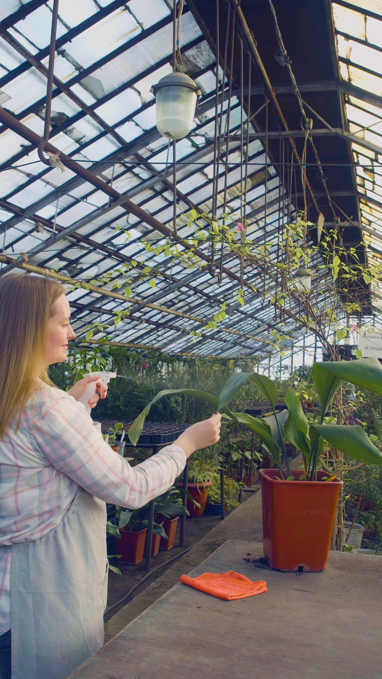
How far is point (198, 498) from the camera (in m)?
4.332
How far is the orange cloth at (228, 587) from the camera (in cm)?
117.4
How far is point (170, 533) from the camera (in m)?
3.582
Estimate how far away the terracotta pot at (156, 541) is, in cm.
341.0
